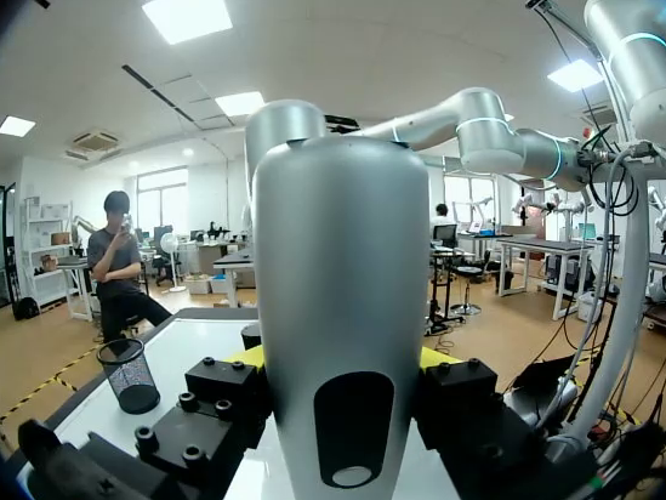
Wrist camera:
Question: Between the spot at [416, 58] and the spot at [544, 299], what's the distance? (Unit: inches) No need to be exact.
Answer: Roughly 128 in.

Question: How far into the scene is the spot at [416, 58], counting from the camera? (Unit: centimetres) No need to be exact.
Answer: Maybe 192 cm.

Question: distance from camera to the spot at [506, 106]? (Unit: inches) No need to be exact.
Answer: Around 101 in.

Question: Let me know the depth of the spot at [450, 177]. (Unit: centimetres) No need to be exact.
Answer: 501 cm, roughly.

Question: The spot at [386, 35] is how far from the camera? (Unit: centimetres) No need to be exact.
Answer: Looks like 159 cm.

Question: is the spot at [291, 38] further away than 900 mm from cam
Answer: Yes.

